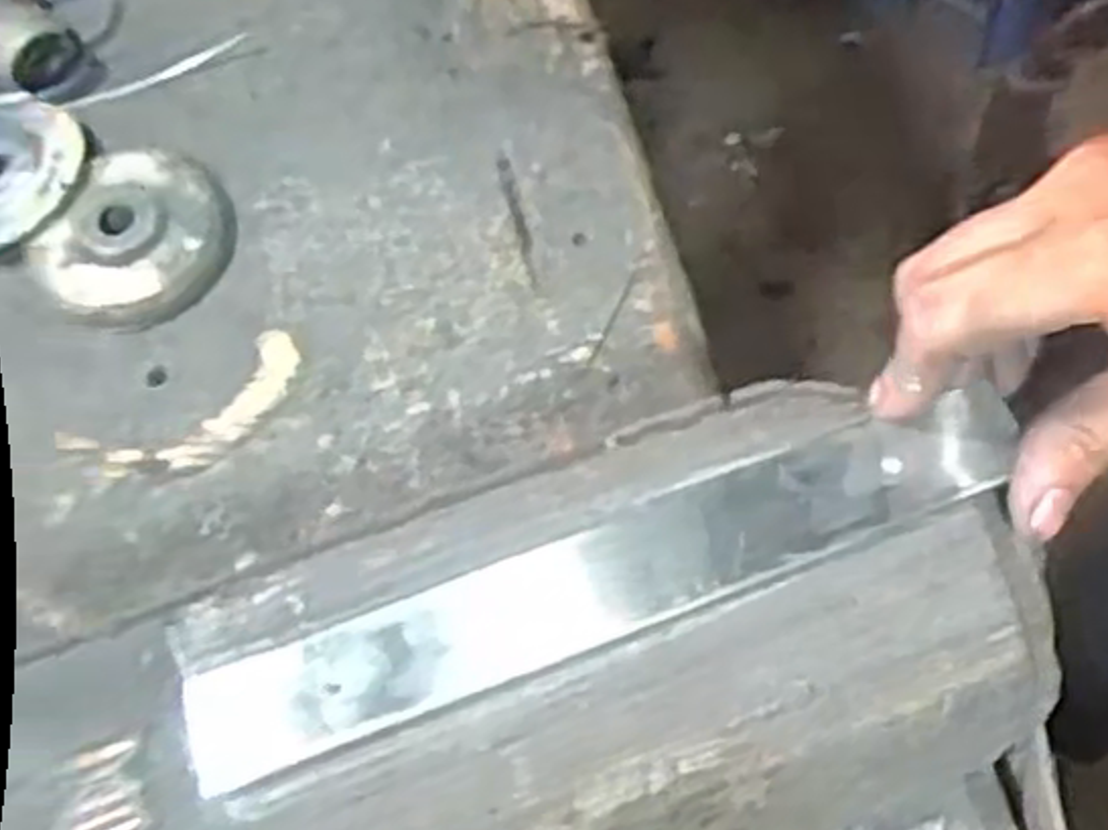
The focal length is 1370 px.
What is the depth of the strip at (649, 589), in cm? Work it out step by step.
Edges: (187, 741), (1012, 426)
Actual size ≈ 24.1 cm
Size in pixels = √((1012 − 187)² + (741 − 426)²) = 883 px
Distance = focal length × actual size / size in pixels = 1370 × 24.1 / 883 = 37.4 cm
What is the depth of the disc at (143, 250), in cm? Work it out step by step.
Edges: (24, 247), (235, 246)
Actual size ≈ 8.8 cm
Size in pixels = √((235 − 24)² + (247 − 246)²) = 211 px
Distance = focal length × actual size / size in pixels = 1370 × 8.8 / 211 = 57.1 cm
